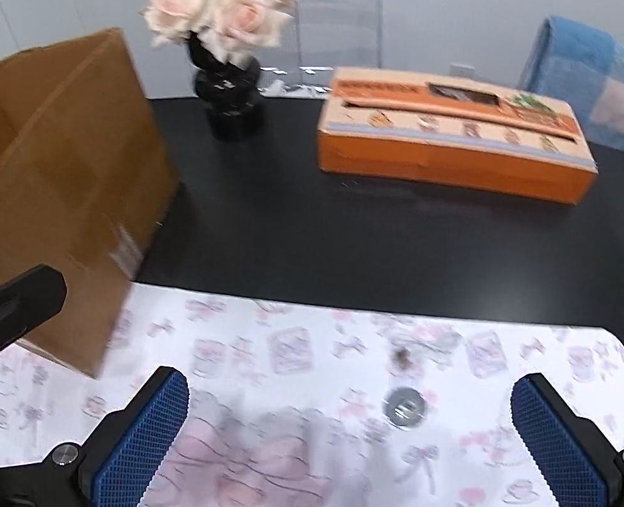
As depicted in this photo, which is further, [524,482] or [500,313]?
[500,313]

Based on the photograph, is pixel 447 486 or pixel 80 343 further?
pixel 80 343

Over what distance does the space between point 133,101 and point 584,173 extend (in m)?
0.514

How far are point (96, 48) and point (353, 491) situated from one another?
48.5 cm

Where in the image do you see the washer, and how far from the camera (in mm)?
[405,407], 322 mm

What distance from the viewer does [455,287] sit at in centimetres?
38.3

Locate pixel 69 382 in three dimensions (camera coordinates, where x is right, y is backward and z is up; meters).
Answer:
(-0.268, -0.349, -0.137)

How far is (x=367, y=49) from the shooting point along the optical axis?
3.333ft

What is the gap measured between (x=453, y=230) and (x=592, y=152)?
31.7 cm

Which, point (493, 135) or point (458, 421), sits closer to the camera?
point (458, 421)

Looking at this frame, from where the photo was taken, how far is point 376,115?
1.405 feet

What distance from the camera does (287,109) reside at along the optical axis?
1.812 ft

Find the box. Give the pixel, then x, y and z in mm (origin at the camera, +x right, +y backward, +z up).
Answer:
(31, 178), at (-218, -239, 58)

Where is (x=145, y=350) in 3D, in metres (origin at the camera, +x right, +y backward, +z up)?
(-0.173, -0.367, -0.098)

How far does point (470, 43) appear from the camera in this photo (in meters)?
1.092

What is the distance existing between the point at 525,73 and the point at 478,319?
576 mm

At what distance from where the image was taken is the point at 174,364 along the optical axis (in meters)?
0.358

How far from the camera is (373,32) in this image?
0.964 m

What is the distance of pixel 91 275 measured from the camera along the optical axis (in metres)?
0.332
